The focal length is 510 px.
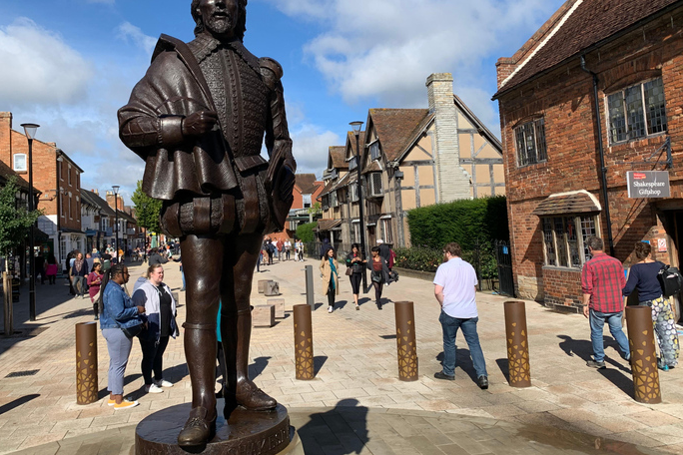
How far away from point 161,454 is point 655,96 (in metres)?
11.3

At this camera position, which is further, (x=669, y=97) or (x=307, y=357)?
(x=669, y=97)

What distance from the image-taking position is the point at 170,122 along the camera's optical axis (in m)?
2.84

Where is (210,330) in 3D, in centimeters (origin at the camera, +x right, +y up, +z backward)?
(-79, -62, -305)

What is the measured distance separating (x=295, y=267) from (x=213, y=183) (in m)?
30.4

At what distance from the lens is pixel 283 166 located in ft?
11.0

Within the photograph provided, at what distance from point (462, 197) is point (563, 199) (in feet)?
51.4

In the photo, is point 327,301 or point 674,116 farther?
point 327,301

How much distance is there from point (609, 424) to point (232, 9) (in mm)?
5097

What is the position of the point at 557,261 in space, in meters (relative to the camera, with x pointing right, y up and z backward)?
(5.70, -0.91, -13.56)

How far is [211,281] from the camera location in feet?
10.1

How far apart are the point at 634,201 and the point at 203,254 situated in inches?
417

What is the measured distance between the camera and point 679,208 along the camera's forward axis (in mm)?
10038

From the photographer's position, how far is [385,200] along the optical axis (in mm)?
30037

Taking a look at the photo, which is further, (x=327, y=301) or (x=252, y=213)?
(x=327, y=301)

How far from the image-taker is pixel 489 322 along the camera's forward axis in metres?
11.6

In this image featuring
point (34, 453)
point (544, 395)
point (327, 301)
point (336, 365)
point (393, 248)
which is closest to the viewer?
point (34, 453)

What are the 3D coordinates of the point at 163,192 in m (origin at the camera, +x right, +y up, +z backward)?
(-1.03, 0.21, -2.93)

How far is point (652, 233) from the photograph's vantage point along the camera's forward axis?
1049cm

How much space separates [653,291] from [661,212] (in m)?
4.13

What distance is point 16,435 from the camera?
5302 mm

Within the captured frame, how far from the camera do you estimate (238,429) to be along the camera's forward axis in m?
2.96

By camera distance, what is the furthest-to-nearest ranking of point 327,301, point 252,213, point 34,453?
point 327,301, point 34,453, point 252,213
